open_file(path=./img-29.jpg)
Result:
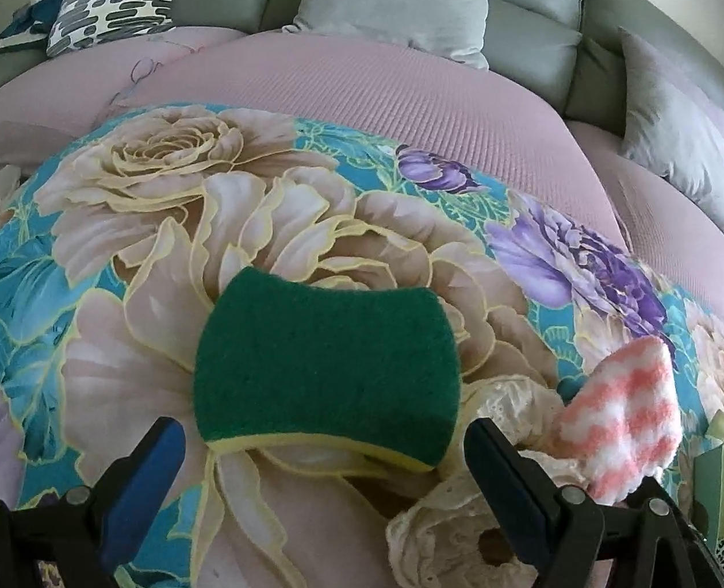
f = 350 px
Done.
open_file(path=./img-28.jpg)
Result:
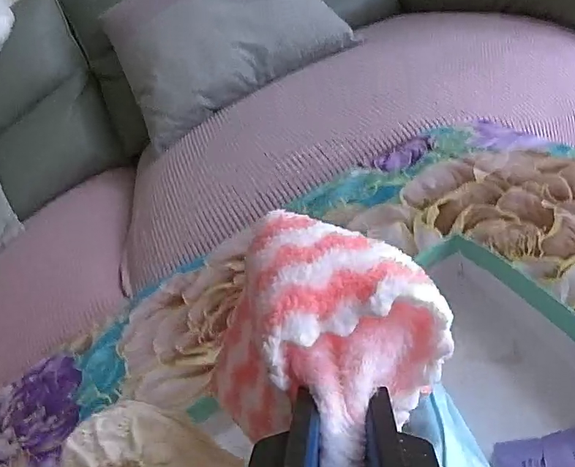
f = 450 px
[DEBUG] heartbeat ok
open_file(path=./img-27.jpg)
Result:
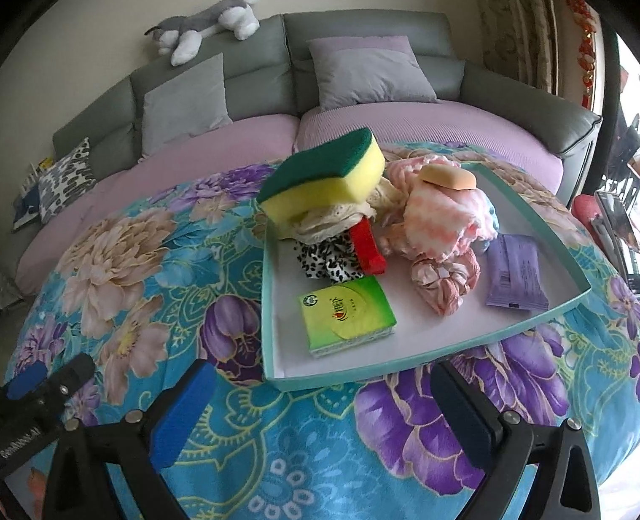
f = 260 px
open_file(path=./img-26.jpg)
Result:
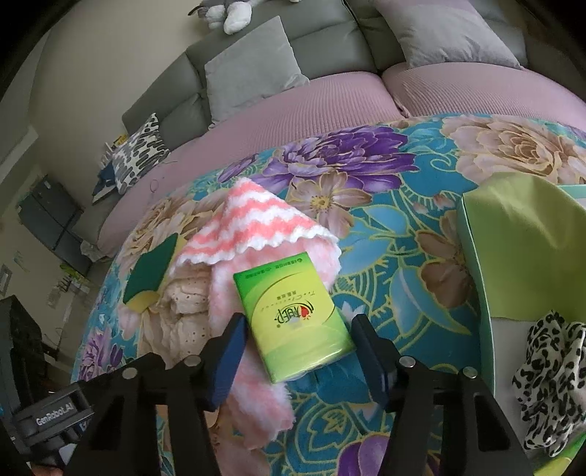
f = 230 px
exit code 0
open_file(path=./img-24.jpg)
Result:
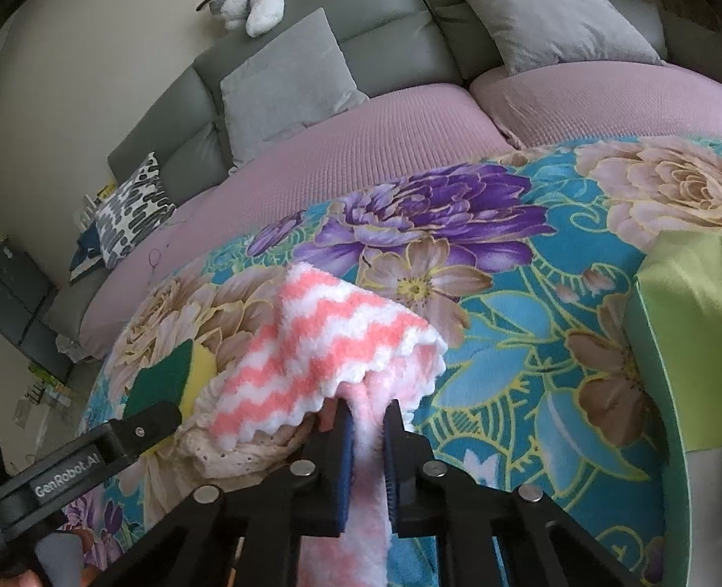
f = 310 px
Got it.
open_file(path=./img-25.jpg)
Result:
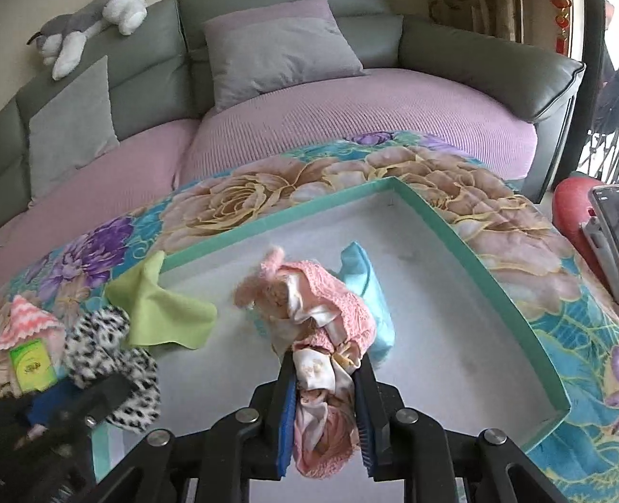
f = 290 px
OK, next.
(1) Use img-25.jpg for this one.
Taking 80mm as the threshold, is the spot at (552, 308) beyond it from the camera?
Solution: Yes.
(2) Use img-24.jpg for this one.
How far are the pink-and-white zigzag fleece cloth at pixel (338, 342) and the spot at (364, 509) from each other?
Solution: 61mm.
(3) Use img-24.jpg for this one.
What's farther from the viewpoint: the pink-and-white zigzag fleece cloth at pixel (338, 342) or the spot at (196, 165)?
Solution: The spot at (196, 165).
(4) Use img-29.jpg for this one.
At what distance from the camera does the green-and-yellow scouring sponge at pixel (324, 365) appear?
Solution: 124mm.
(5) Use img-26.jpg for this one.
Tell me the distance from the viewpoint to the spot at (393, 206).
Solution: 162mm.
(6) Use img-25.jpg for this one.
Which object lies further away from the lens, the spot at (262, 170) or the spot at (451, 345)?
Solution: The spot at (262, 170).
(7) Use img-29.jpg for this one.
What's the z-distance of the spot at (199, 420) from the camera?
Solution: 105mm.
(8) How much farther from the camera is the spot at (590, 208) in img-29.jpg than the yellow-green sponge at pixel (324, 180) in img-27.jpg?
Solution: 176mm.
